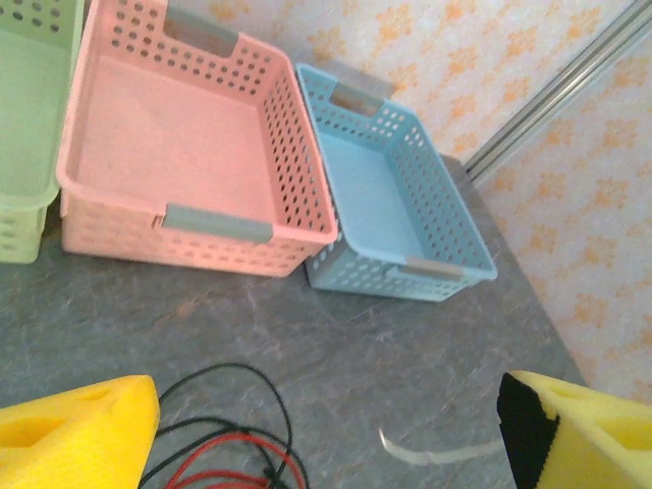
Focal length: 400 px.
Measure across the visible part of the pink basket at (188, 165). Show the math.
Actual size ≈ 21.8 cm
Opposite edges: (66, 120), (317, 149)
Size in pixels = √((317 - 66)² + (149 - 120)²) = 253 px
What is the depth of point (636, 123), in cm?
60.8
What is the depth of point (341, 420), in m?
0.34
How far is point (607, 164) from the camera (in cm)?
63.5
